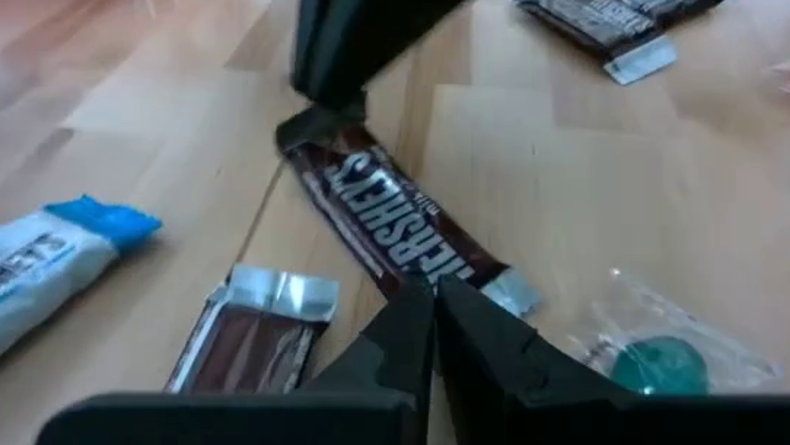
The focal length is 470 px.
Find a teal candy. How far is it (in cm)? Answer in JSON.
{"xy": [658, 368], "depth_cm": 10.1}
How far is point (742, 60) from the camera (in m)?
0.189
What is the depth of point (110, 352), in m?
0.110
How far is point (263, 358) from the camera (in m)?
0.098
